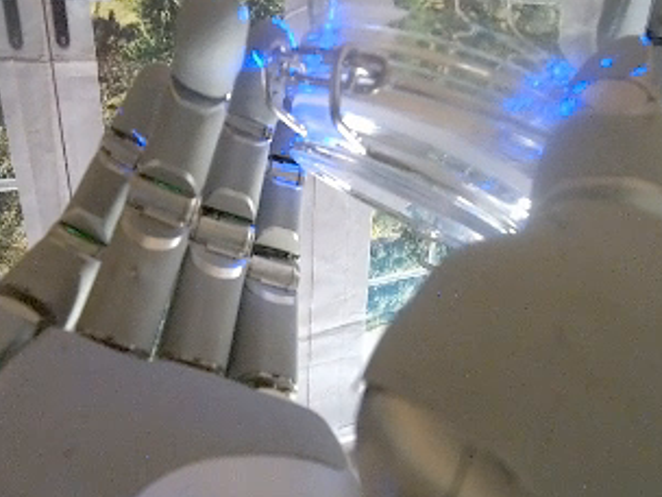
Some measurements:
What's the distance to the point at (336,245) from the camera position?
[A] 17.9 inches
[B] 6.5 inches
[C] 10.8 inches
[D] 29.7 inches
[D]
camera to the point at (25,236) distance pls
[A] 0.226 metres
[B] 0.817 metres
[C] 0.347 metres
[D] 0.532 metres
[D]
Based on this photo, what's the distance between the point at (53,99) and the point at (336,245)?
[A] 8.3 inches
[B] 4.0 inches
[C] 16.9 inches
[C]
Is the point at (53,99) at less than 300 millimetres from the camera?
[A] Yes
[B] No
[B]
